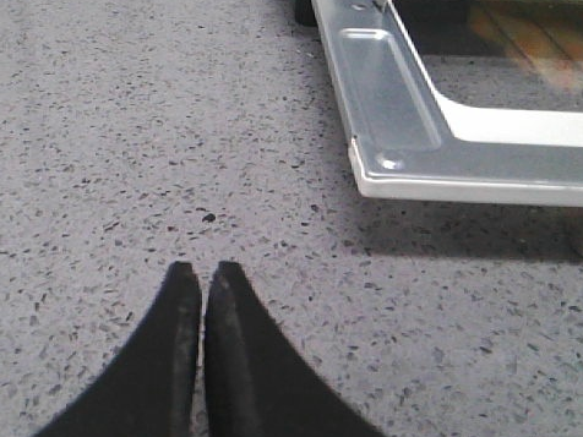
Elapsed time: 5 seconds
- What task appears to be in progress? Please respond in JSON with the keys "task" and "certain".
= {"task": "unclear; the gripper is positioned over a surface and is not visibly holding anything", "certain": false}
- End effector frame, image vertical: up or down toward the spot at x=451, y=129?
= up
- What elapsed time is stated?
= The stated elapsed time is 5 seconds.
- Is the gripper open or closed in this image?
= Closed or nearly closed
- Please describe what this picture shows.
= Two dark gripper fingers extend over a speckled grey surface, with part of a silver, frame-like object visible at the upper right.
